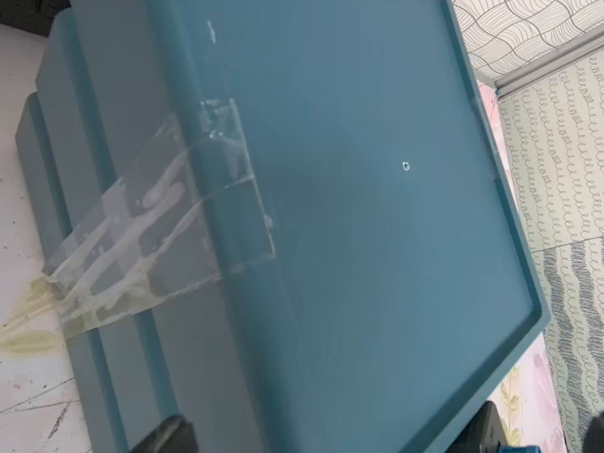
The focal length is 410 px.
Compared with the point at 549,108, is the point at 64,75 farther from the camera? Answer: No.
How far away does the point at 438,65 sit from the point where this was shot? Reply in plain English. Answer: It's 21.4 cm away.
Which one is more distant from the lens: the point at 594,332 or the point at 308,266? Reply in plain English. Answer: That would be the point at 594,332.
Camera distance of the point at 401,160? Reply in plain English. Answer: Around 17.9 cm.
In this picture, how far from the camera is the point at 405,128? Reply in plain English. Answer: The camera is 18.6 cm from the point at 405,128.
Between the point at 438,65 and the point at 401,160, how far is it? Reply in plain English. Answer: About 7.3 cm, straight-line.
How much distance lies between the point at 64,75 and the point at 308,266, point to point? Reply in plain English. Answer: Estimated: 13.6 cm.
